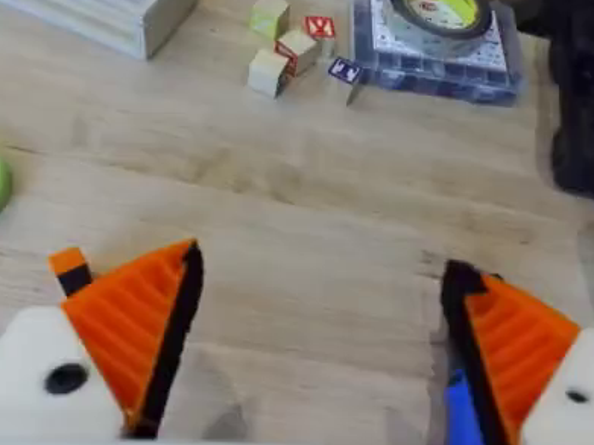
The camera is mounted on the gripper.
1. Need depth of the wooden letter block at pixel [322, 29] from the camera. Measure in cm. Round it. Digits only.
57
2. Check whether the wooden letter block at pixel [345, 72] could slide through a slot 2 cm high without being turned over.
Nope
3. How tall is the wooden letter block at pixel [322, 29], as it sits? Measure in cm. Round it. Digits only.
3
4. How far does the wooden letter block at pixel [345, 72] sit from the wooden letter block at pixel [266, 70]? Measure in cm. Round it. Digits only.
8
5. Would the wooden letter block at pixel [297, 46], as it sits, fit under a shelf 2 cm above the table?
Nope
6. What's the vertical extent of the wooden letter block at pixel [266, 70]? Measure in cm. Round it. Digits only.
3
